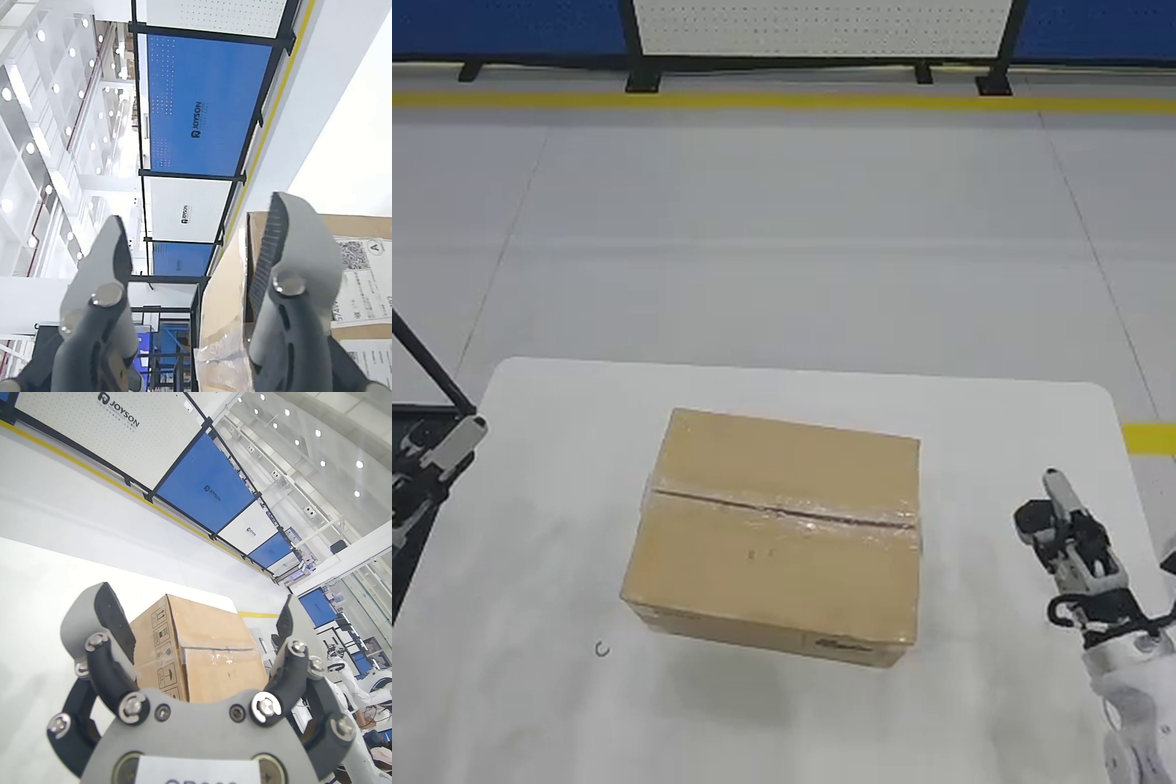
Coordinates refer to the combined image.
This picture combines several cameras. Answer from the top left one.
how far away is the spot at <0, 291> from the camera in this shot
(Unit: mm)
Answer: 3777 millimetres
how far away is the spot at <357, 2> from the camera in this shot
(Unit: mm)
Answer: 1506 millimetres
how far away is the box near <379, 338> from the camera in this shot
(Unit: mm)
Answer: 227 millimetres
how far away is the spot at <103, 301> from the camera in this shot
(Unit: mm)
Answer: 85 millimetres
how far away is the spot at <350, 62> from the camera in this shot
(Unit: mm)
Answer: 1567 millimetres
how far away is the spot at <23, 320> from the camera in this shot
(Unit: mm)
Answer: 3632 millimetres
